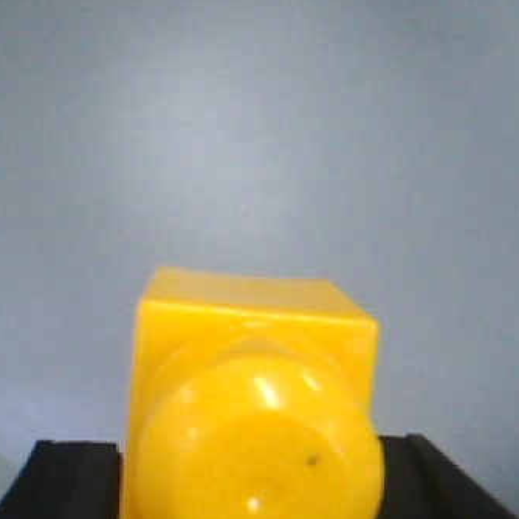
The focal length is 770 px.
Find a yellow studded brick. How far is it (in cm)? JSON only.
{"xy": [253, 394], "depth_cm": 9.4}
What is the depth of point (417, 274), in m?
1.097
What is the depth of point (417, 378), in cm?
111.8
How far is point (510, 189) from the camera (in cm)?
107.7
